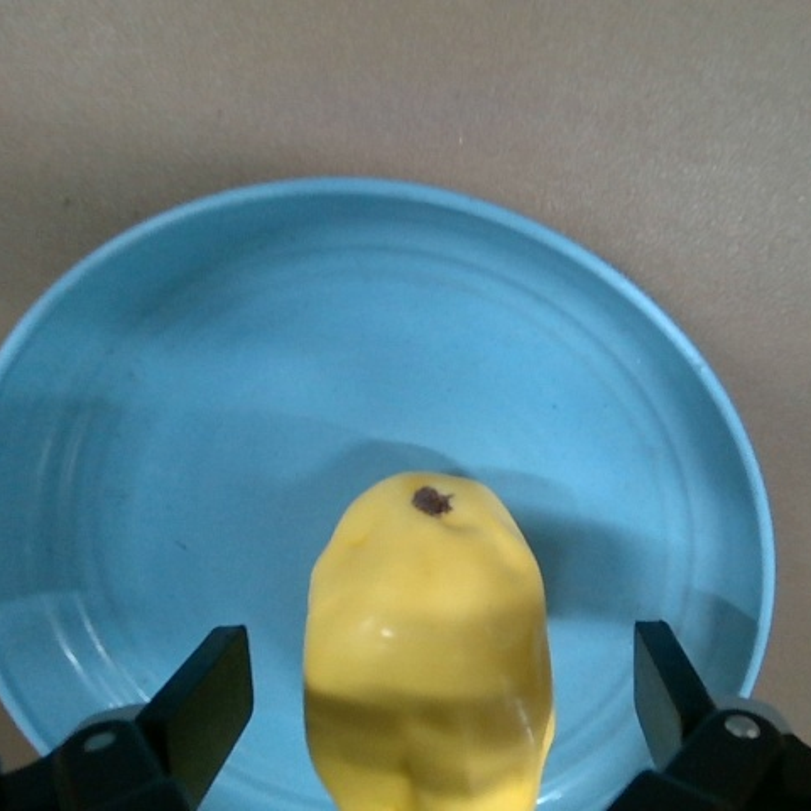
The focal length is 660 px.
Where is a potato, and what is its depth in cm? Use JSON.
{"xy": [429, 625], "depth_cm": 11.6}
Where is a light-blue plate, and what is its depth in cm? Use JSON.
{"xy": [198, 391], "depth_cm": 15.8}
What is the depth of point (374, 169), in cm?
14.8
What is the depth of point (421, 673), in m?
0.115
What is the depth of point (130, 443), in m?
0.161
